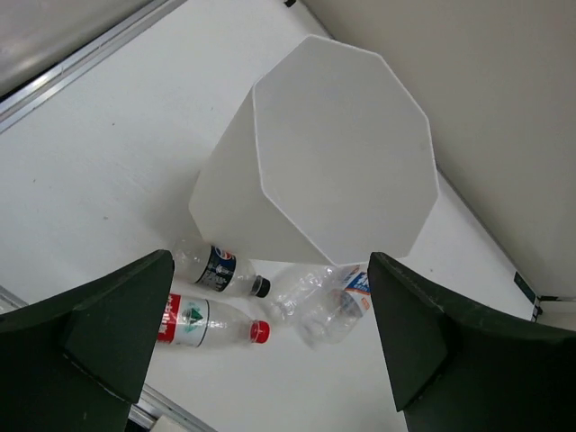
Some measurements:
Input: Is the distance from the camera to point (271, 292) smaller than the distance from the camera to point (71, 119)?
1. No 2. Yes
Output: 1.
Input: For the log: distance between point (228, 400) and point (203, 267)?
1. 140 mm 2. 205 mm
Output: 2.
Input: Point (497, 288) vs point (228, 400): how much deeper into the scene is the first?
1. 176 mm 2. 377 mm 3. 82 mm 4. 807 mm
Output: 2.
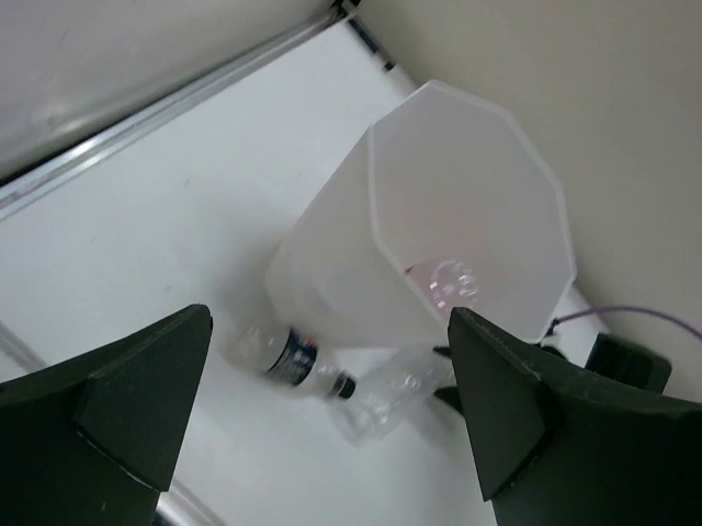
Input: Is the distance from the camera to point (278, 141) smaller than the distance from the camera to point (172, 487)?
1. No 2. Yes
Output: 1.
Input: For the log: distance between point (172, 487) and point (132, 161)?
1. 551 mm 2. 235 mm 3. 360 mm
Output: 3.
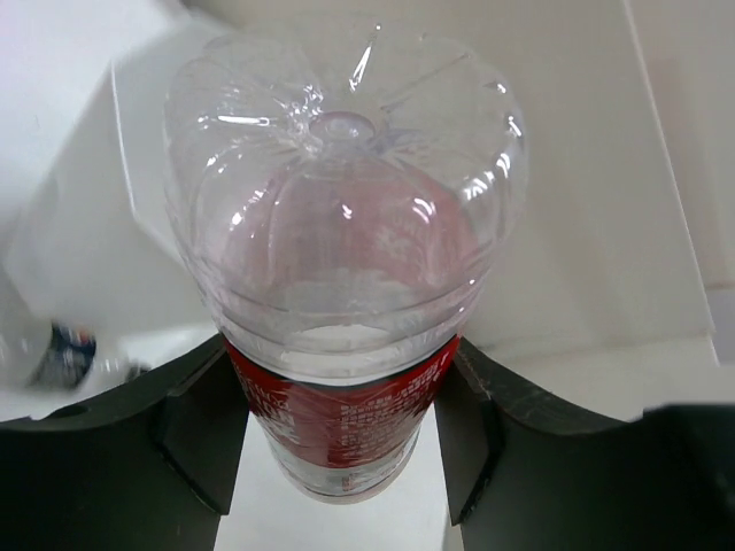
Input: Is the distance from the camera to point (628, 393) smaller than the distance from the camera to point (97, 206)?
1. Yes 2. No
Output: 2.
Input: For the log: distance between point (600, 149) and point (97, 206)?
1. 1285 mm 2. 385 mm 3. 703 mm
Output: 3.
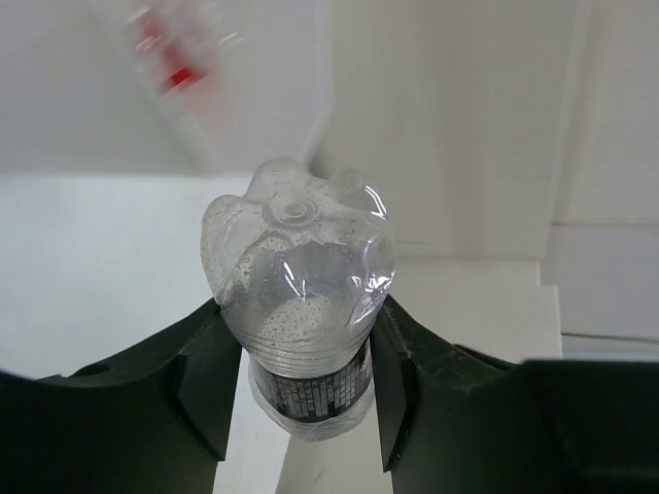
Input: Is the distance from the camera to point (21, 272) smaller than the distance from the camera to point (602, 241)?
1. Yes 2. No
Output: 1.
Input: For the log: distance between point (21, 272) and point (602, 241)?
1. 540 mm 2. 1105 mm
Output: 2.
